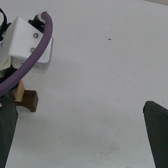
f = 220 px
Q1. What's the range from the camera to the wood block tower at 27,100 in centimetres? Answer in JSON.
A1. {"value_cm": 39.0}

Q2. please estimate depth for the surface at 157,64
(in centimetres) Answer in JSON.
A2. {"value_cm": 47.5}

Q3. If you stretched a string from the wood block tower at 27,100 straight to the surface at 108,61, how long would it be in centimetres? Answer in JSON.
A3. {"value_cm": 19.3}

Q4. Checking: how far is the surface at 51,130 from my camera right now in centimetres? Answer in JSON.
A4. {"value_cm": 38.9}

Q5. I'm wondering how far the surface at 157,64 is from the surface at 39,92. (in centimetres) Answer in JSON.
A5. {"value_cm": 25.6}

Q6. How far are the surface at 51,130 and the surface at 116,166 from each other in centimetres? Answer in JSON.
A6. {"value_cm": 12.5}

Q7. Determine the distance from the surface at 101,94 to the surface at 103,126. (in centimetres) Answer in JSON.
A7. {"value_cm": 6.7}

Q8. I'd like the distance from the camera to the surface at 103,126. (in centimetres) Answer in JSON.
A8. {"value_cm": 39.2}

